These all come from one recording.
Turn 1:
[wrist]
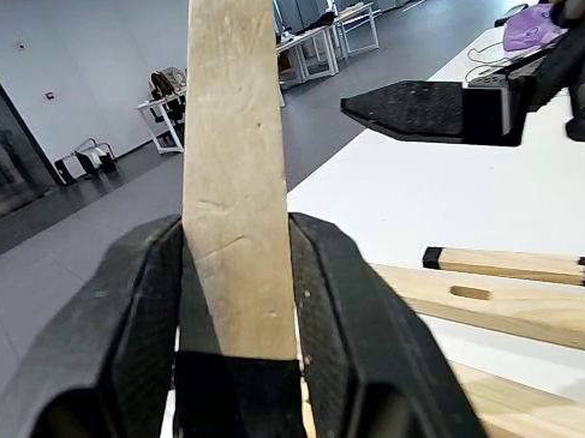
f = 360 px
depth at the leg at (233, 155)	10 cm.
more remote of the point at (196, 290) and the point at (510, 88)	The point at (510, 88).
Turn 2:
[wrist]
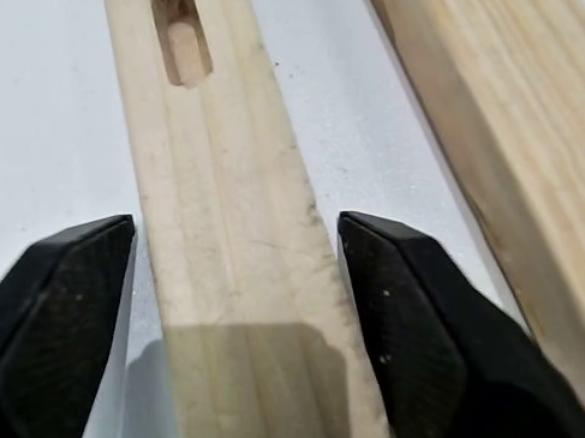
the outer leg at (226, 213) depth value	8 cm.
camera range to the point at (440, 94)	11 cm.
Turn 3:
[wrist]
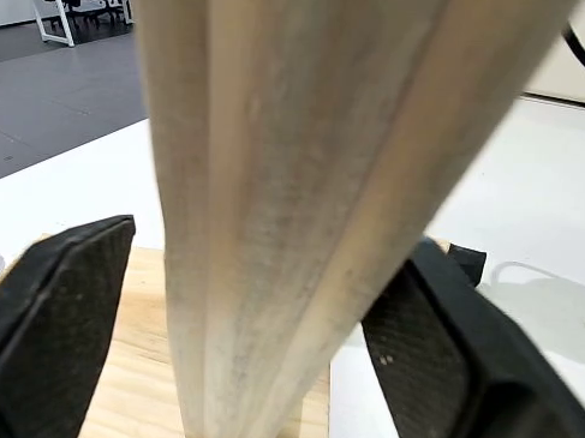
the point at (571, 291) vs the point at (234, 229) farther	The point at (571, 291).
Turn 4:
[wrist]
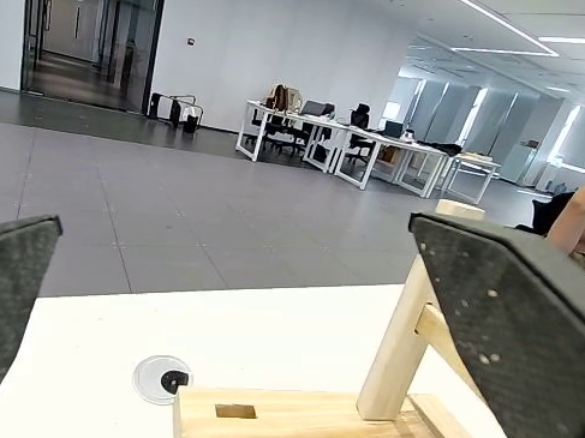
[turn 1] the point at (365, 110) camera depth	18 cm.
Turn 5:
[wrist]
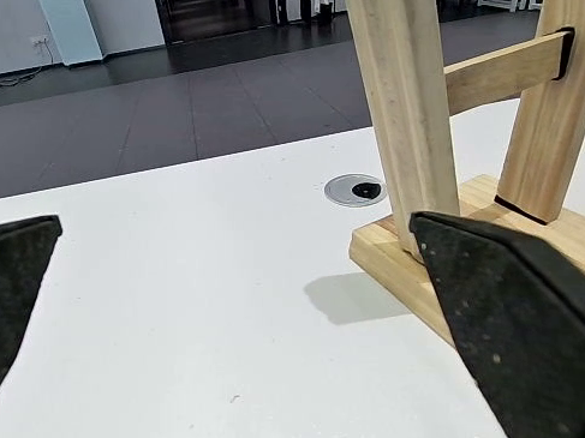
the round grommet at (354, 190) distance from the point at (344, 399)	23 cm.
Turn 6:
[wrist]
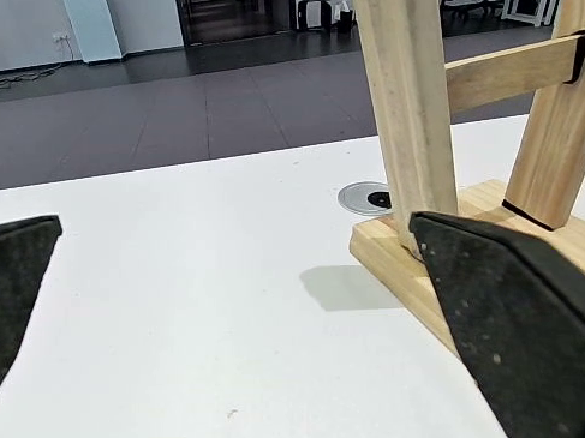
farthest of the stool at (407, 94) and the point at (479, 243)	The stool at (407, 94).
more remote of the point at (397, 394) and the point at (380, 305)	The point at (380, 305).
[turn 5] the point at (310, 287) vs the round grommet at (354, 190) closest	The point at (310, 287).
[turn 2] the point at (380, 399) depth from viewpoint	7 cm.
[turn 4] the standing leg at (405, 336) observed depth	28 cm.
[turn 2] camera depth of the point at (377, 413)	7 cm.
